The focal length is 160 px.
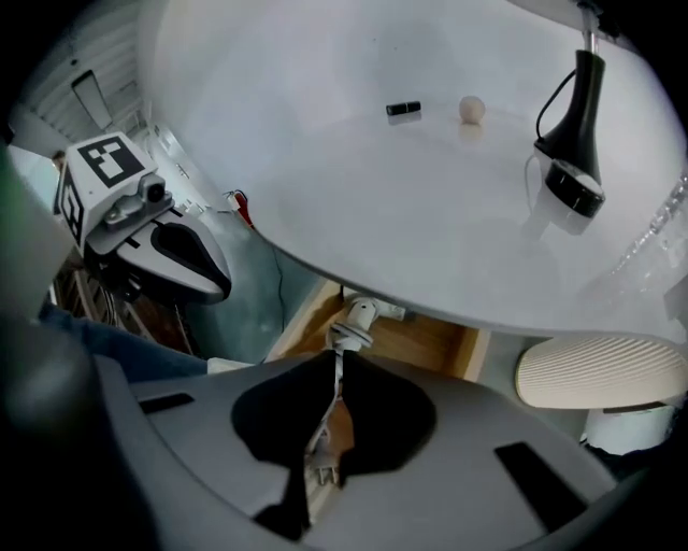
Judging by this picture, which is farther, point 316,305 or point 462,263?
point 316,305

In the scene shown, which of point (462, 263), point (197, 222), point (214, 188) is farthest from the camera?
point (214, 188)

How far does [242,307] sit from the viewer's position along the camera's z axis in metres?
1.161

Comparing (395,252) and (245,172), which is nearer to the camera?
(395,252)

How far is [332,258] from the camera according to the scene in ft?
0.265

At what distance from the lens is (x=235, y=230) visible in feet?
5.986

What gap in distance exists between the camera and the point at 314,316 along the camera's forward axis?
229 millimetres

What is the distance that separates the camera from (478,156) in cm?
10.6

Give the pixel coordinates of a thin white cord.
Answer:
[339,377]

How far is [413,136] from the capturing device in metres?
0.156

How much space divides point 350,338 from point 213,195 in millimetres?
2944

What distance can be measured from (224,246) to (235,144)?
4.048ft

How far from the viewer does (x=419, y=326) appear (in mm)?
247

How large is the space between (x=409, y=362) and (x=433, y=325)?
0.234ft

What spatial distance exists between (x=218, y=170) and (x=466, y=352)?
216.8 cm

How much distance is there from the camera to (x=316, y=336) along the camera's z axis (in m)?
0.238

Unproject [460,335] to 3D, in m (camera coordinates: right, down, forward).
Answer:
(0.168, 0.092, 0.196)

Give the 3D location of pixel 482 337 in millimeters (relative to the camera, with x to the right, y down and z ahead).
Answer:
(153, 74, 142)
